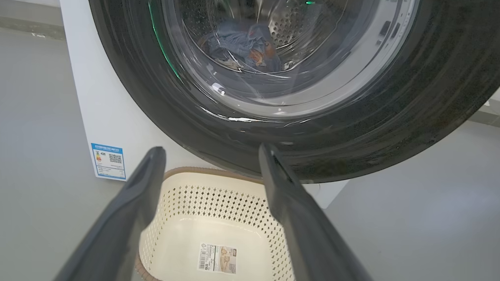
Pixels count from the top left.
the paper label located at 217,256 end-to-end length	72 mm.
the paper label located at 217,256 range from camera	458 mm.
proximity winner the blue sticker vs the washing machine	The washing machine.
